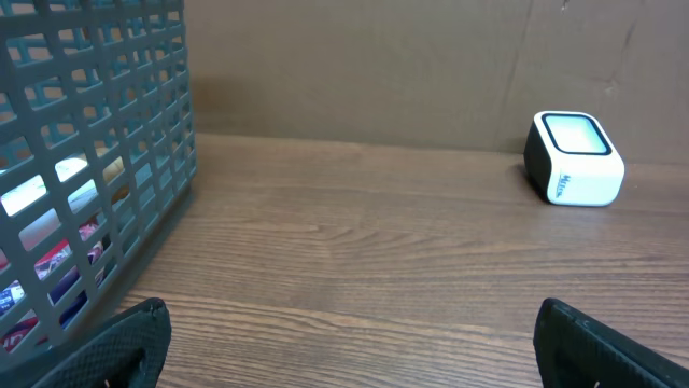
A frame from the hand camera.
I want the depth gap: how far behind the spot at pixel column 166, row 88 is the spot at pixel column 238, row 208? Answer: 10.6cm
I'd like to know which is nearer the camera: the spot at pixel column 525, row 330 or the spot at pixel column 211, row 209. Answer: the spot at pixel column 525, row 330
How far from the camera would you say the spot at pixel column 478, row 247 is? Answer: 38.0cm
Depth reading at the spot at pixel column 528, row 69? Answer: 53.5cm
From the camera, how far is the spot at pixel column 547, row 340? Answer: 8.2cm
